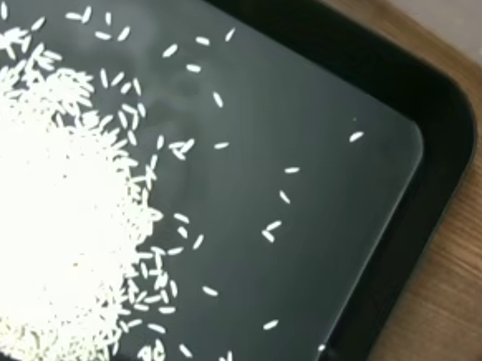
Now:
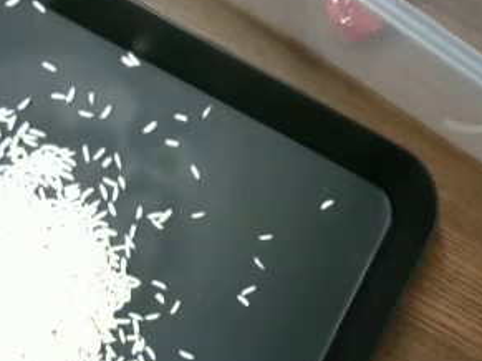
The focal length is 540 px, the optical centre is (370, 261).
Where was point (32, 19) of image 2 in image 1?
out of view
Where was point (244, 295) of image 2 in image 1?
[269, 230]
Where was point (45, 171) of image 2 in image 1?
[62, 96]
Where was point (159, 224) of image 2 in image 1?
[181, 154]
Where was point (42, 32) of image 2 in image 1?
out of view
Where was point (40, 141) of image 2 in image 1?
[56, 64]
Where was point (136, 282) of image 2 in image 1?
[158, 215]
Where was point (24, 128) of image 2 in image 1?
[38, 50]
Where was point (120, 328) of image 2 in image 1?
[142, 263]
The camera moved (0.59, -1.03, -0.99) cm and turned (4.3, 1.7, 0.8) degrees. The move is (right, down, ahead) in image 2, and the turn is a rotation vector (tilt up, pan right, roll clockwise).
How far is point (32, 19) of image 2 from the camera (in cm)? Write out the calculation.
Match in image 1: out of view, so can't triangulate
Depth: about 22.3 cm
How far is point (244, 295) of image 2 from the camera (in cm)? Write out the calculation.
Match in image 1: (269, 230)
Lens distortion: small
Corrected for the turn = (269, 230) rotated by (-4.3, -1.7, -0.8) degrees = (252, 272)
Parallax in y = 272 - 295 = -23 px
Pixels from centre = 272 - 261 = 11 px
Depth = (focal length * move down - pixels from centre * move ahead) / parallax = (540 * (-1.03) - 11 * (-0.99)) / (-23) = (-556.2 - (-10.89)) / (-23) = -545.31 / (-23) = 23.7 cm
